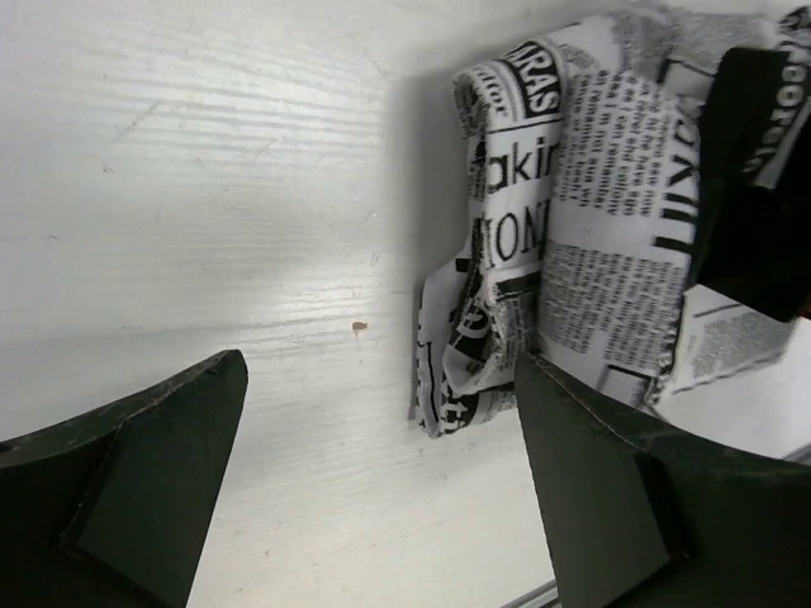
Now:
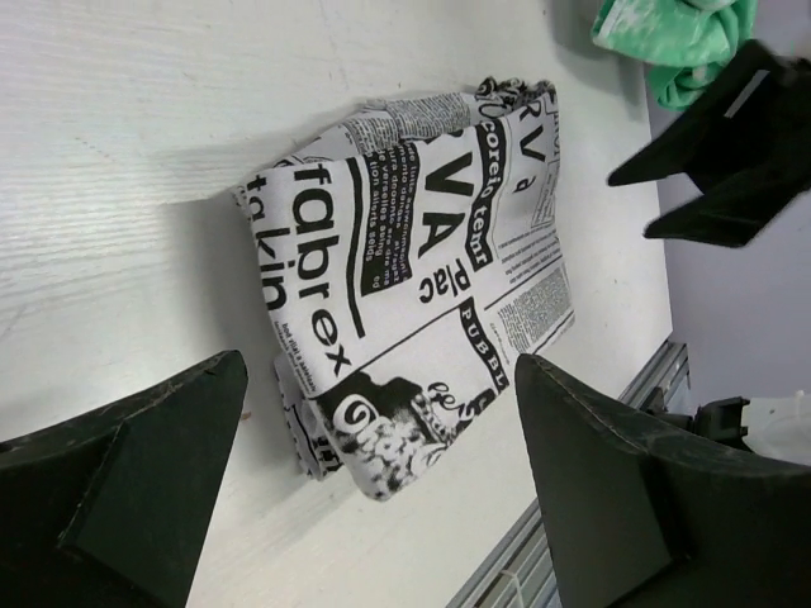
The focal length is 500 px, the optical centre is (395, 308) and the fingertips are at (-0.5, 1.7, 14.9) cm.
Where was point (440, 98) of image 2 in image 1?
[732, 18]
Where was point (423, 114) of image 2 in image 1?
[706, 34]
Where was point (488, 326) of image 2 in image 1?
[687, 337]
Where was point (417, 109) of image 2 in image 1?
[700, 25]
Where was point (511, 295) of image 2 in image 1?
[731, 311]
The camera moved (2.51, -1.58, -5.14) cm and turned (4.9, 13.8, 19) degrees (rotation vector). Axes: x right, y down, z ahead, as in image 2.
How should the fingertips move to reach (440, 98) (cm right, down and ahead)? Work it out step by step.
In image 1: (732, 18)
Lens distortion: small
Without the rotation = (732, 18) rotated by (-4.9, -13.8, -19) degrees = (484, 35)
Parallax in y = 35 − 98 = -63 px
Pixels from centre = 35 − 308 = -273 px
Depth = (focal length × move down − pixels from centre × move ahead) / parallax = (500 × (-1.58) − (-273) × (-5.14)) / (-63) = (-790 − 1403.22) / (-63) = -2193.22 / (-63) = 34.8 cm
Right of the camera ≈ 3.1 cm
Down from the camera ≈ -14.8 cm
Offset = (right, down, depth) − fingertips = (3.1, -14.8, 34.8) − (-0.5, 1.7, 14.9) = (3.6, -16.5, 19.9) cm
Between the fingers? no
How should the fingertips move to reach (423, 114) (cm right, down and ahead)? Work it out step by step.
In image 1: (706, 34)
Lens distortion: small
Without the rotation = (706, 34) rotated by (-4.9, -13.8, -19) degrees = (469, 51)
Parallax in y = 51 − 114 = -63 px
Pixels from centre = 51 − 308 = -257 px
Depth = (focal length × move down − pixels from centre × move ahead) / parallax = (500 × (-1.58) − (-257) × (-5.14)) / (-63) = (-790 − 1320.98) / (-63) = -2110.98 / (-63) = 33.5 cm
Right of the camera = (x − centre x) × depth / focal length = (423 − 395) × 33.5 / 500 = 1.9 cm
Down from the camera = (y − centre y) × depth / focal length = (114 − 308) × 33.5 / 500 = -13.0 cm
Offset = (right, down, depth) − fingertips = (1.9, -13.0, 33.5) − (-0.5, 1.7, 14.9) = (2.4, -14.7, 18.6) cm
Between the fingers? no
